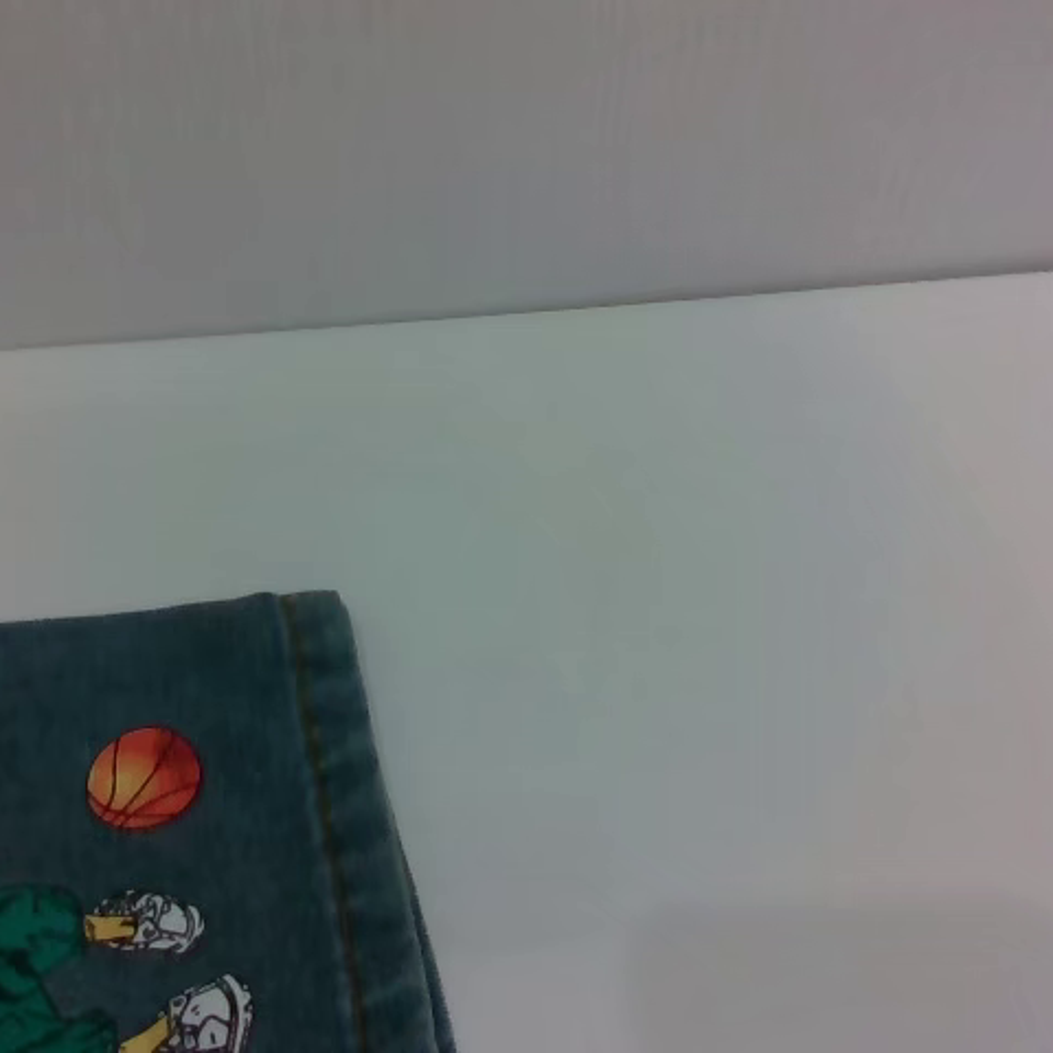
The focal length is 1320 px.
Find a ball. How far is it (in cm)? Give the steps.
Location: (145, 777)
Opposite edges: (91, 806), (196, 753)
Size in the image = sqrt((196 - 91)**2 + (806 - 753)**2) = 118 px
True size ~ 2.8 cm
Depth = focal length * true size / size in the image = 1320 * 2.8 / 118 = 31.3 cm
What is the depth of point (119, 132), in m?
0.362
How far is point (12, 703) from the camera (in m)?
0.342
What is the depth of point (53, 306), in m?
0.416
